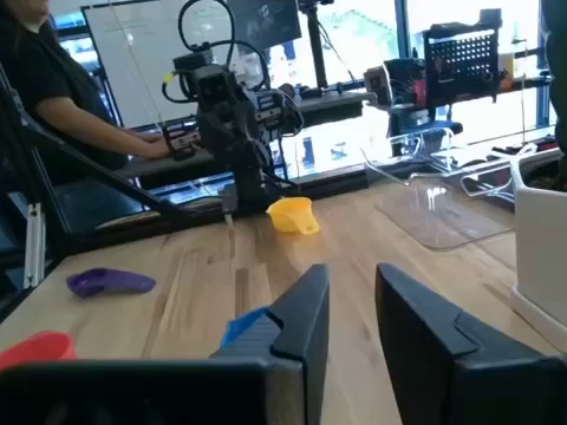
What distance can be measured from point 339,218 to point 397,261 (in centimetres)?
18.4

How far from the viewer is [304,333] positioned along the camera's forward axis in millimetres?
65

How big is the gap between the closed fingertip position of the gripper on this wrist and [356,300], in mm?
328

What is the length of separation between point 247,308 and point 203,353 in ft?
0.26

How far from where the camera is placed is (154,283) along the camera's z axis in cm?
55.9

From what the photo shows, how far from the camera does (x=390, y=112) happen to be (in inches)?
109.07

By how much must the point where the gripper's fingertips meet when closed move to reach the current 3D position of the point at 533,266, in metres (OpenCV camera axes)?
(0.182, 0.024, 0.183)

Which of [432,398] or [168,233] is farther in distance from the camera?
[168,233]

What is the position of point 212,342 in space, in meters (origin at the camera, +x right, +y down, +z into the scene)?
(-0.073, 0.136, 0.405)

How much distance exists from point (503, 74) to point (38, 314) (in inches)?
117.02

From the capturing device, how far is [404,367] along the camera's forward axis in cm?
7.8

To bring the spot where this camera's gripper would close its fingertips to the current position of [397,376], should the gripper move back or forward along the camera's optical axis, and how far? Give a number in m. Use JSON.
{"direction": "back", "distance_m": 0.024}

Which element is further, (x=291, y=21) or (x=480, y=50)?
(x=480, y=50)

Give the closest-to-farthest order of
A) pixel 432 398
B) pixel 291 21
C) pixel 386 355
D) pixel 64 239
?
1. pixel 432 398
2. pixel 386 355
3. pixel 64 239
4. pixel 291 21

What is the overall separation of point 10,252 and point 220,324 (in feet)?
1.83

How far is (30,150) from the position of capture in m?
0.68

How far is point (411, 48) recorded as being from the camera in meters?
3.28

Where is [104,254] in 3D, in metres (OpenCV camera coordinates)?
(-0.320, 0.076, 0.720)

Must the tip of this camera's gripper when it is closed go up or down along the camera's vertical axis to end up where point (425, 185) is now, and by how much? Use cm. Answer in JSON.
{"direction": "up", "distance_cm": 7.0}

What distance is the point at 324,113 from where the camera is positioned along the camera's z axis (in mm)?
1157

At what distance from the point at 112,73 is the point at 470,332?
373.8cm

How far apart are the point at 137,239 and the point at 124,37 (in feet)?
9.80

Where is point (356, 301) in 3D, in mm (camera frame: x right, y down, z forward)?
(81, 99, 418)

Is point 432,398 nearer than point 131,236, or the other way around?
point 432,398

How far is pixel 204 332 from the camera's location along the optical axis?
426 mm

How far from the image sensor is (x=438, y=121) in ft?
10.22

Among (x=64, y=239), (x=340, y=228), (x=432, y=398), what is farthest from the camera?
(x=64, y=239)
